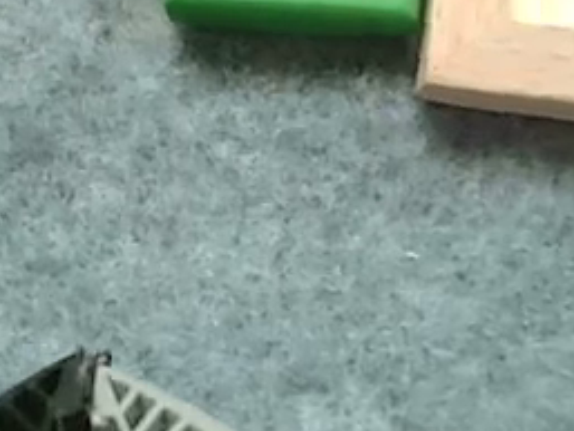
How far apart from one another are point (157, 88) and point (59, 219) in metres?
0.024

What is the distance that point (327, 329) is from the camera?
5.69 inches

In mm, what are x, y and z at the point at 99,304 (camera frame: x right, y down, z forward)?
(-27, 13, 144)

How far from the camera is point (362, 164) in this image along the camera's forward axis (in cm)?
14.8

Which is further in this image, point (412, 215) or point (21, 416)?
point (412, 215)

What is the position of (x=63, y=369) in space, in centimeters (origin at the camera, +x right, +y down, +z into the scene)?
(-2.8, 2.0, 12.6)

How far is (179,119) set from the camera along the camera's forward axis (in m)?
0.148

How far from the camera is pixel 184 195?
147mm

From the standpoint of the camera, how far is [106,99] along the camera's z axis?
14.9 cm

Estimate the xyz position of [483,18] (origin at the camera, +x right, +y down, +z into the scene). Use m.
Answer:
(0.026, -0.026, 0.141)

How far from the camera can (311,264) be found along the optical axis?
0.146 metres

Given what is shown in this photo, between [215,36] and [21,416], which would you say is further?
[215,36]

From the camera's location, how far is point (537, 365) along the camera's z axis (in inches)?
5.69

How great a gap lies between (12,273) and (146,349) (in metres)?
0.023

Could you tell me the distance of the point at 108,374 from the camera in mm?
121

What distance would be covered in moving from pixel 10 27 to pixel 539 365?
0.091 meters

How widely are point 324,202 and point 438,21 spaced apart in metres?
0.029

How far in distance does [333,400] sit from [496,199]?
0.119 ft

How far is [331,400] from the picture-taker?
0.469ft
